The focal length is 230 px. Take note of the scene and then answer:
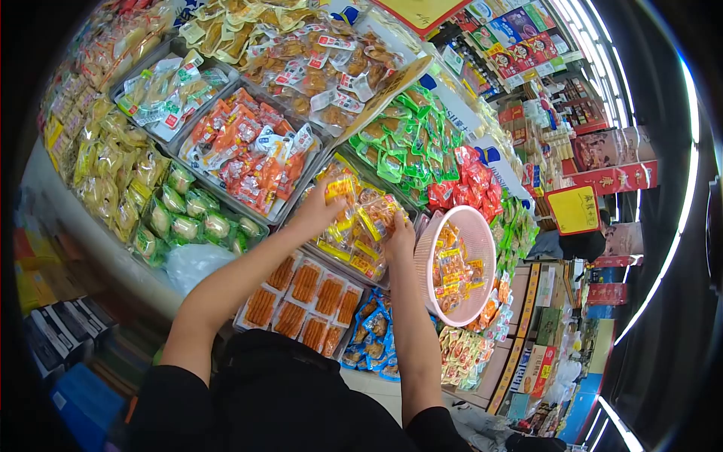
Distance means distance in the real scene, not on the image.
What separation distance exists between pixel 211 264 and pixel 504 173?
908 mm

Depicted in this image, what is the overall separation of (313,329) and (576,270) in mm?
4686

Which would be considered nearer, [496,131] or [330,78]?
[330,78]

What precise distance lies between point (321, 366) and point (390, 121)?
0.548 metres

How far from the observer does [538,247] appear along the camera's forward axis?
2.362 metres

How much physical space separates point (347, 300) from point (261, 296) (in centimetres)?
22.9

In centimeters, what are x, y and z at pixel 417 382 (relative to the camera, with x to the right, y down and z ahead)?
(7.9, 24.7, 33.1)

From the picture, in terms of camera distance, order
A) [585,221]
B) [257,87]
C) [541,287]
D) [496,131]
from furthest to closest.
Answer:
[541,287], [496,131], [585,221], [257,87]

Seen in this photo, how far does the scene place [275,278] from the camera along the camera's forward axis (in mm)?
503

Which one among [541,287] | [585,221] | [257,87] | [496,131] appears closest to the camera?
[257,87]

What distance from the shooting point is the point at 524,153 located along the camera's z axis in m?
2.150

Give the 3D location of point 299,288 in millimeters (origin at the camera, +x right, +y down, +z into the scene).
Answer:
(-167, 123, 517)

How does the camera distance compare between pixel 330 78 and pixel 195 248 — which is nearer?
pixel 195 248

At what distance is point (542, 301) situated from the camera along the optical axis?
5.041ft

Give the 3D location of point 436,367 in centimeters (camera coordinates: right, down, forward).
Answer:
(11.6, 23.4, 35.2)

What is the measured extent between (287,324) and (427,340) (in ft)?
1.048

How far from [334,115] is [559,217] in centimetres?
90.6

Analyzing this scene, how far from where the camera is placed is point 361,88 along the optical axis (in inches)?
18.23

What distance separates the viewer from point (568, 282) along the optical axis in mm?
3195

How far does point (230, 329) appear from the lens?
0.427m

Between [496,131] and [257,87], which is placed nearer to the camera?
[257,87]

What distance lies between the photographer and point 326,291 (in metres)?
0.568

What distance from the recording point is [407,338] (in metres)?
0.386
